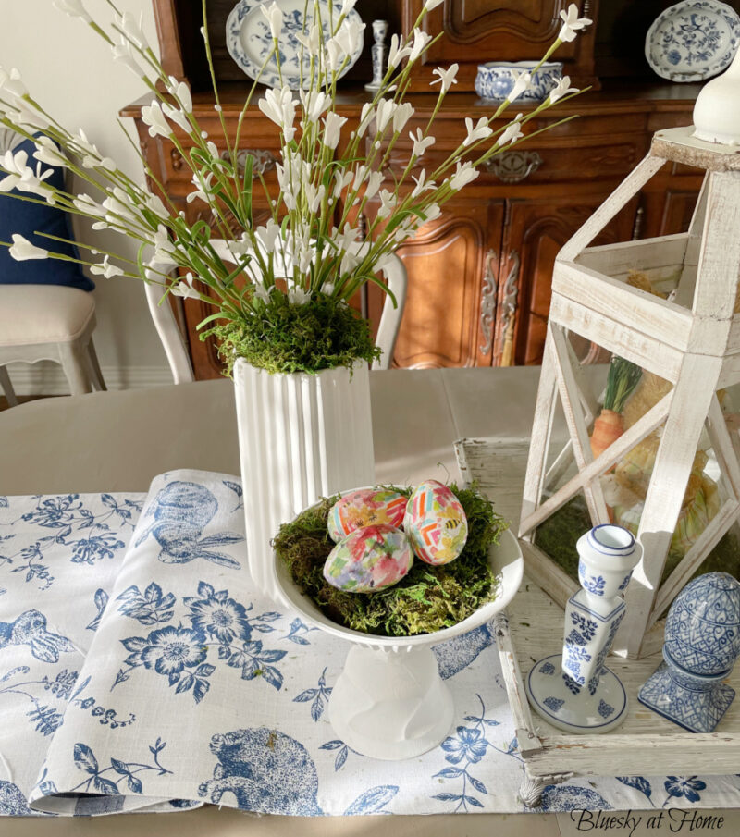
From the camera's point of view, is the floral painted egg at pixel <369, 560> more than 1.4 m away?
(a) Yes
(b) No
b

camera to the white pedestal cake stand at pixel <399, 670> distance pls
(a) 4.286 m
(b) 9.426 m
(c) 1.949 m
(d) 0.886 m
d

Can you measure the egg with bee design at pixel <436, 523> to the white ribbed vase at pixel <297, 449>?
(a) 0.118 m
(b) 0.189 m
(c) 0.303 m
b

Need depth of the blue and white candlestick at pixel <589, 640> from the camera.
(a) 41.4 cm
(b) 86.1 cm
b

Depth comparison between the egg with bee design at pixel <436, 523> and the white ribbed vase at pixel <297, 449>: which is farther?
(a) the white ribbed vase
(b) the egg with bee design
a

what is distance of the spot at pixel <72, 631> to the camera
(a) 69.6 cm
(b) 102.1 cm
b

